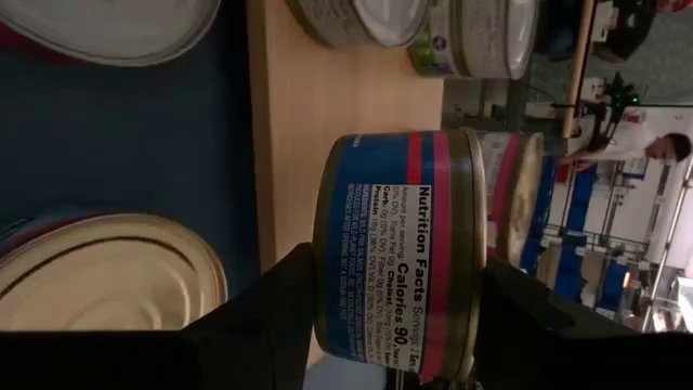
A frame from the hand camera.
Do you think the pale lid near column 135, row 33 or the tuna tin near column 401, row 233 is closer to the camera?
the tuna tin
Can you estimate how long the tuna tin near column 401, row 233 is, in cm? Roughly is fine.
7 centimetres
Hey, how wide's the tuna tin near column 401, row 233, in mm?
43 millimetres
